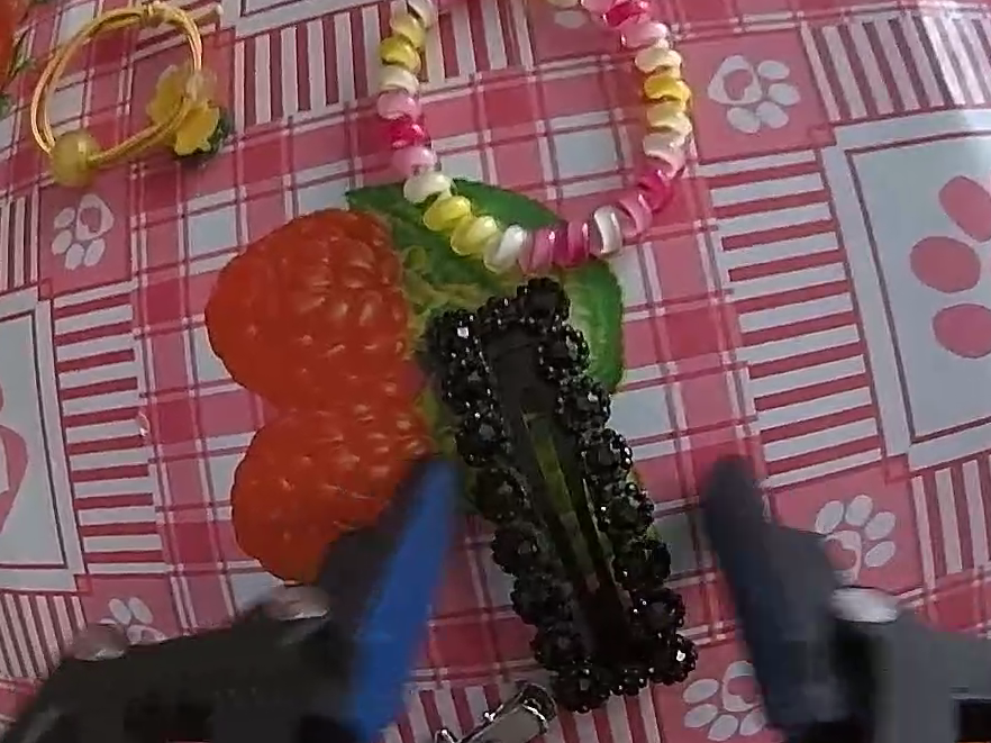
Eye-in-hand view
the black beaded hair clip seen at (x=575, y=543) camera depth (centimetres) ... 11.8
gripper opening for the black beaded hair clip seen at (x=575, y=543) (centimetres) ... 2.7
